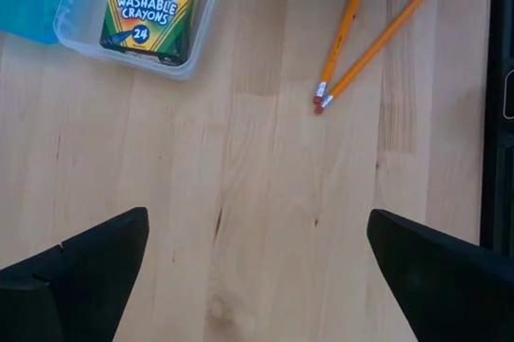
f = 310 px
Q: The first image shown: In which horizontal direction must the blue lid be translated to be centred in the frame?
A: right
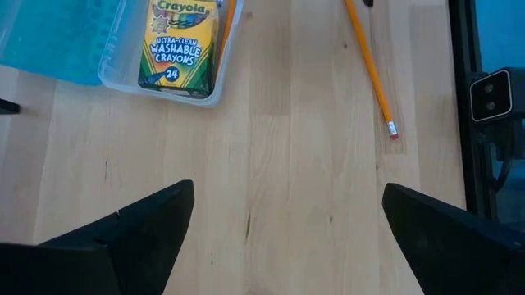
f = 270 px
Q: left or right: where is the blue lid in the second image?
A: left
